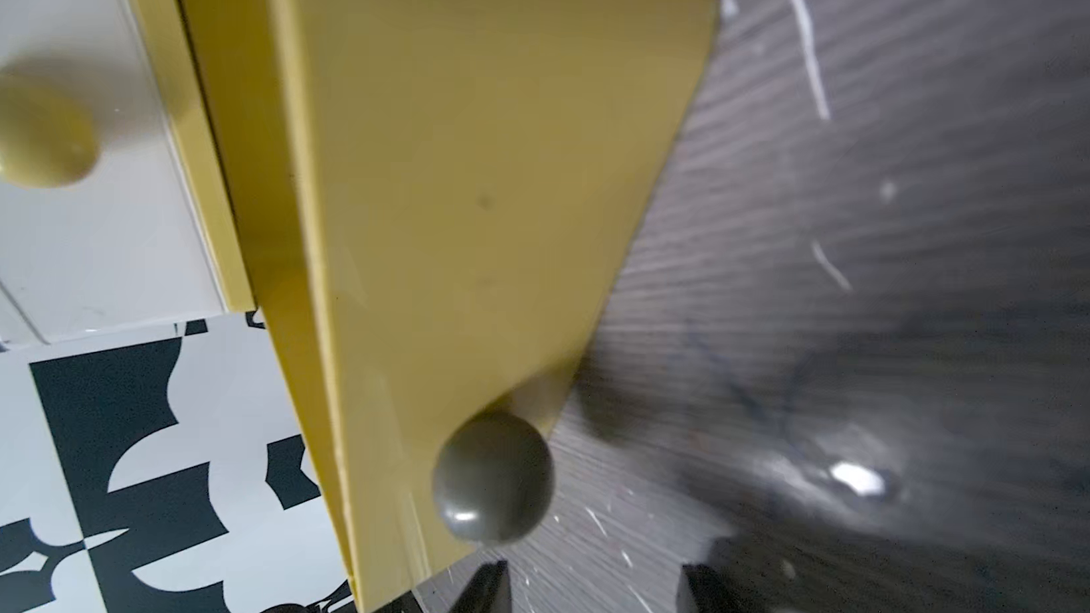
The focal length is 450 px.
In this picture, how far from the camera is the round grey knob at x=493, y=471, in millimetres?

96 millimetres

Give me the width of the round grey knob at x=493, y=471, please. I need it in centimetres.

2.6 centimetres

